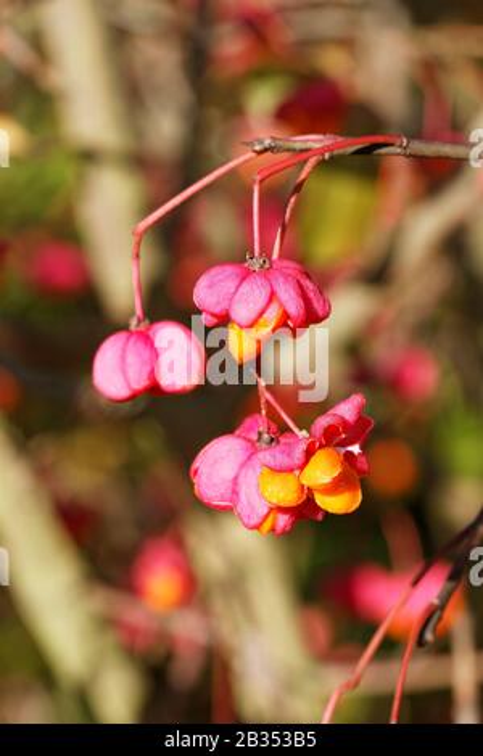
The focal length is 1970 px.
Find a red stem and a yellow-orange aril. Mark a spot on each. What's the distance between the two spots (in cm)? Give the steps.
Red stem: pixel (163, 214), depth ≈ 22.2 cm
Yellow-orange aril: pixel (255, 333), depth ≈ 22.6 cm
Gap across the image ≈ 1.7 cm
Depth gap = 22.6 - 22.2 = 0.4 cm
Straight-line distance = √(gap across the image² + depth gap²) = √(1.7² + 0.4²) = 1.7 cm
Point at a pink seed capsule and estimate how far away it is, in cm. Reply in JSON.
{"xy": [124, 365], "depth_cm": 23.6}
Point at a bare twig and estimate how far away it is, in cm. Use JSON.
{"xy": [364, 150], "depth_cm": 21.8}
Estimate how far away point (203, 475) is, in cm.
23.3
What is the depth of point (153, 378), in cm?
23.7
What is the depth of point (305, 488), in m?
0.226
